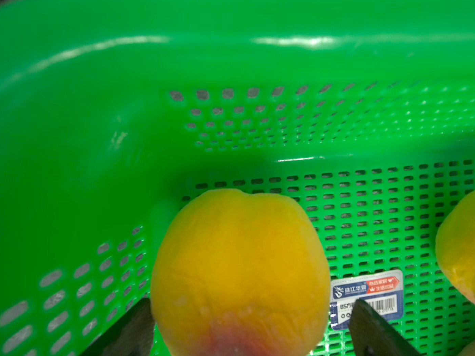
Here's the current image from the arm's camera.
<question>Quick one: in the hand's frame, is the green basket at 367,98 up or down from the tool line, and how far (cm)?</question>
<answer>7.7cm up</answer>
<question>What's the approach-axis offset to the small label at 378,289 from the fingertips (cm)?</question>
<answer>4.9cm</answer>
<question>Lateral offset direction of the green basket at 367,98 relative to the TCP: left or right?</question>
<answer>Right</answer>
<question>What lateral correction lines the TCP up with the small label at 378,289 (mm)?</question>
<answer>92mm right</answer>
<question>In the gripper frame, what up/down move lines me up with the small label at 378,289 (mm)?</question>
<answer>47mm down</answer>
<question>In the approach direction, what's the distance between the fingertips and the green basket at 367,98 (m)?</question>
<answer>0.020m</answer>
